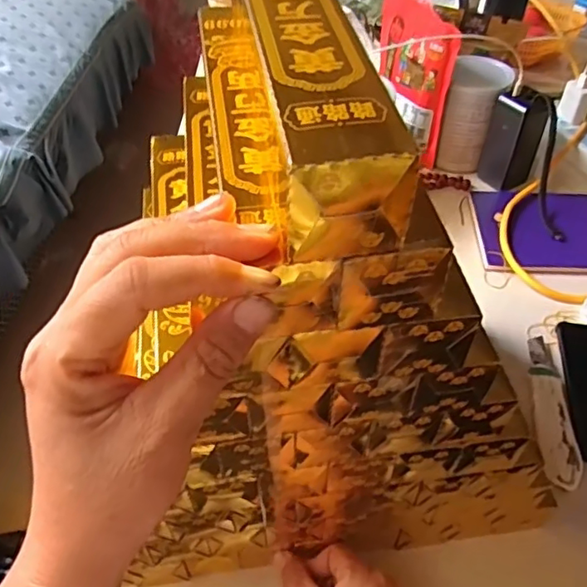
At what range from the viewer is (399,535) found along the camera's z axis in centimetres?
46.5

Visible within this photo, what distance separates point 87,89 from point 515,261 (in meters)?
1.134

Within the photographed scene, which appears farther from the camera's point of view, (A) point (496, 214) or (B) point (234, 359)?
(A) point (496, 214)

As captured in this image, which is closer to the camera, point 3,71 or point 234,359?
point 234,359

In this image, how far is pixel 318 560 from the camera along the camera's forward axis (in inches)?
17.49

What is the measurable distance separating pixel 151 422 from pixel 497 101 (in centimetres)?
70.8

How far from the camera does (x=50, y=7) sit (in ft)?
4.898

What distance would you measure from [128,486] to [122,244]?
0.278ft

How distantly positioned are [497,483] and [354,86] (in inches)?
12.25

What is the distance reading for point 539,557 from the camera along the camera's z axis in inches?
19.16

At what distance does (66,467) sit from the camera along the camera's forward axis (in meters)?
0.195

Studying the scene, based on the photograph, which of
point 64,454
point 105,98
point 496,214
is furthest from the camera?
point 105,98

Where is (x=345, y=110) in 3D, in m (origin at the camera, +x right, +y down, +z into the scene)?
(0.018, -0.064, 0.200)

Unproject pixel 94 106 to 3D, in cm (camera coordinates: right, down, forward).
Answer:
(-49.6, -46.5, 140.5)

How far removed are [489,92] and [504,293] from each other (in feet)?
0.931

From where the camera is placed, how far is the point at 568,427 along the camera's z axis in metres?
0.542

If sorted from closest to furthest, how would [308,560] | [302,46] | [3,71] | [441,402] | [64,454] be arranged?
1. [64,454]
2. [302,46]
3. [441,402]
4. [308,560]
5. [3,71]

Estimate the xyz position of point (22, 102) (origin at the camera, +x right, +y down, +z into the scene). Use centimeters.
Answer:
(-58.9, -41.4, 122.0)

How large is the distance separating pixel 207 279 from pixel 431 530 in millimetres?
353

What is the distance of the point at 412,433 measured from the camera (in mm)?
329

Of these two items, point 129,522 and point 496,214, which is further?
point 496,214

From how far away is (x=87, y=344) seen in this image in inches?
7.36

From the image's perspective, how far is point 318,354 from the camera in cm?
25.2
